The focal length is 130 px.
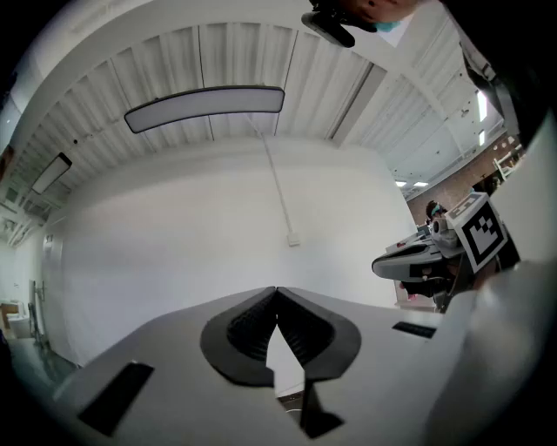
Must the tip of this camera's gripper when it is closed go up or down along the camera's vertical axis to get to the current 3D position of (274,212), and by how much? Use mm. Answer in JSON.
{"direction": "up", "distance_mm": 141}

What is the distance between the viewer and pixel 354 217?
1.11 m

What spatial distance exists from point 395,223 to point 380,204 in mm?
292

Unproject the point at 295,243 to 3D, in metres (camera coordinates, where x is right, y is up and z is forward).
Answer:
(0.134, -0.142, 0.920)

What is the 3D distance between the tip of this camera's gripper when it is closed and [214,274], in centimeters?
85.5

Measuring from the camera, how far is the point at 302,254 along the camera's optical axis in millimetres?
930

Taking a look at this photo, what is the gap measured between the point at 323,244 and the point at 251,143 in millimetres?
1181

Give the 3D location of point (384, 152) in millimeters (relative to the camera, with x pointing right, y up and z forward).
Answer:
(1808, 1189, 1681)

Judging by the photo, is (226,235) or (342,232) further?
(342,232)

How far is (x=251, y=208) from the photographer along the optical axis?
98.0cm

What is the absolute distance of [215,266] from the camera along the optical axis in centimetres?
81.3

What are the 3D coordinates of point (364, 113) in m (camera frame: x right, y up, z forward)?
(0.944, 1.186, 1.008)

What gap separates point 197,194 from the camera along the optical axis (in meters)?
0.95

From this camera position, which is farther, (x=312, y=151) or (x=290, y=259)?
(x=312, y=151)

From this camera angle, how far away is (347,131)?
121.5cm

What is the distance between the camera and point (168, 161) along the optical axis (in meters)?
1.00

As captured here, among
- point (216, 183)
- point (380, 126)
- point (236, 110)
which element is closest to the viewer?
point (236, 110)

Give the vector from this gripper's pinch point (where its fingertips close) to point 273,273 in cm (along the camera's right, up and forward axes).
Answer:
(-2.7, -28.5, 75.1)

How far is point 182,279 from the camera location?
744 mm

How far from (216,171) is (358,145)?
73.98 inches

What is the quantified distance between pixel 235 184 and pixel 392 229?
5.403 feet

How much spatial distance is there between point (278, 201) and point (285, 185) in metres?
0.18

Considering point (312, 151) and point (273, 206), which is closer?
point (273, 206)

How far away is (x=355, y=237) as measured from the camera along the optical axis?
3.430 ft

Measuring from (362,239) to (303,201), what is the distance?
0.64m

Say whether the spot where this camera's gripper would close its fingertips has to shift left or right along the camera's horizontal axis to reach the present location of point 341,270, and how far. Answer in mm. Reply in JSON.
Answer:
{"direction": "right", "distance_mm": 498}

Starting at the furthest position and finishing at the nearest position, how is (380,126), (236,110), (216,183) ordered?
(380,126) → (216,183) → (236,110)
